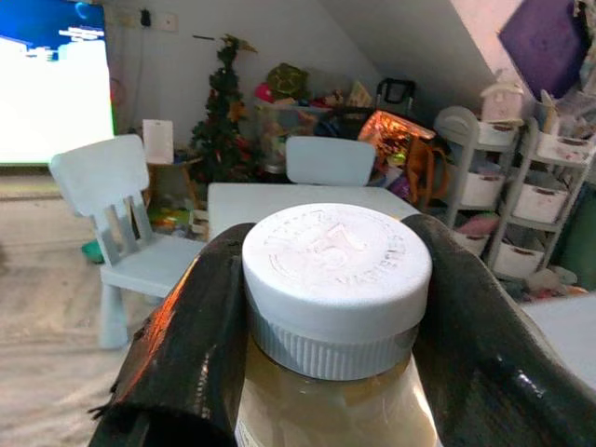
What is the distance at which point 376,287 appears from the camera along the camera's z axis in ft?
0.21

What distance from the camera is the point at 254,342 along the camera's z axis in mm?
73

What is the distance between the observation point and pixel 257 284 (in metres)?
0.07

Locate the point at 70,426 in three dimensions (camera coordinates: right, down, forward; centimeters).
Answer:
(-57.1, 52.0, 94.5)

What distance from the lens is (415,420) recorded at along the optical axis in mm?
79

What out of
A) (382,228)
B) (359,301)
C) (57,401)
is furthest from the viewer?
(57,401)

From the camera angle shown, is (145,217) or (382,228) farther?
(145,217)

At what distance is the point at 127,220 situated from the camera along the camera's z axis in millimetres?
1160

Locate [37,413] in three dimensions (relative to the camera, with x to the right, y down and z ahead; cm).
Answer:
(-66.6, 49.5, 96.6)

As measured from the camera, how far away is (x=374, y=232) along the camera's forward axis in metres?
0.08

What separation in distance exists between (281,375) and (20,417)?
3.992ft

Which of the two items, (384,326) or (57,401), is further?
(57,401)

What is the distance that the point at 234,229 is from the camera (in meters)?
0.09

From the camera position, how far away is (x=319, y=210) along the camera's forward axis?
3.57 inches

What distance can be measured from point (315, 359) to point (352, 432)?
0.02 m

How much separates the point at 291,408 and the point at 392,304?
0.103ft

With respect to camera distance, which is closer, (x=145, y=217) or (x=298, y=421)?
(x=298, y=421)

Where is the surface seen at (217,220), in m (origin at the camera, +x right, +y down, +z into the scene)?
(-0.233, 0.003, 1.086)

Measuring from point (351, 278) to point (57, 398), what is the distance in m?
1.23

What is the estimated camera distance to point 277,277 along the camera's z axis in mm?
66

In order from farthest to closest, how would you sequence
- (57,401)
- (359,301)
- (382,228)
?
(57,401), (382,228), (359,301)
